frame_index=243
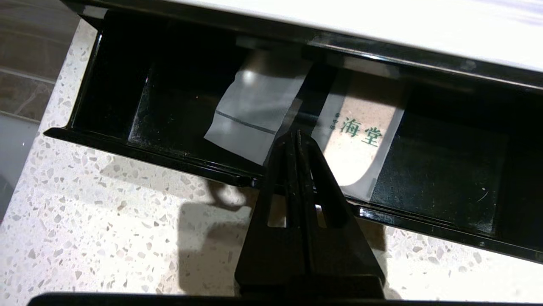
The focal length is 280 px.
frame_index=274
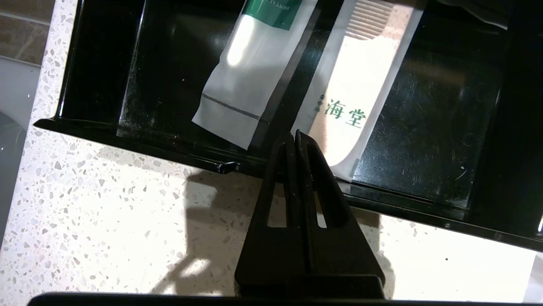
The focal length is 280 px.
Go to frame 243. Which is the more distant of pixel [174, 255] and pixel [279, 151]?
pixel [174, 255]
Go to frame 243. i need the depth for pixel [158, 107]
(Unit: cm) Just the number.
16.6
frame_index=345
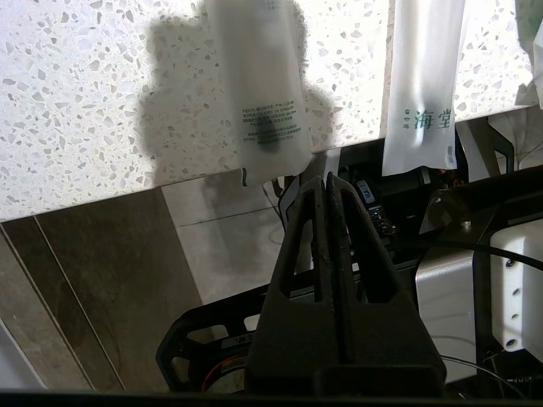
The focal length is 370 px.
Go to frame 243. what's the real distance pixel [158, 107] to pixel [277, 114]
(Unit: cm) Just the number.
7.4
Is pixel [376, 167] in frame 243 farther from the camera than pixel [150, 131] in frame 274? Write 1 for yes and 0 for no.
0
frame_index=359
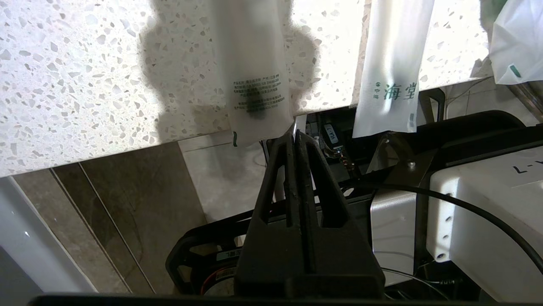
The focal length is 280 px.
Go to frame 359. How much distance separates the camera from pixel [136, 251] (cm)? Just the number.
65.4
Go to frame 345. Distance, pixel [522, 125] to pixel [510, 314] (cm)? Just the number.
95.8
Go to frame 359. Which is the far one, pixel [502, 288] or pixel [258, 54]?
pixel [502, 288]
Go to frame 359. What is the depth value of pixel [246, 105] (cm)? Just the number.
14.3
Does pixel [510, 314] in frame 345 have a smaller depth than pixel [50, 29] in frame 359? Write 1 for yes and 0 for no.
0
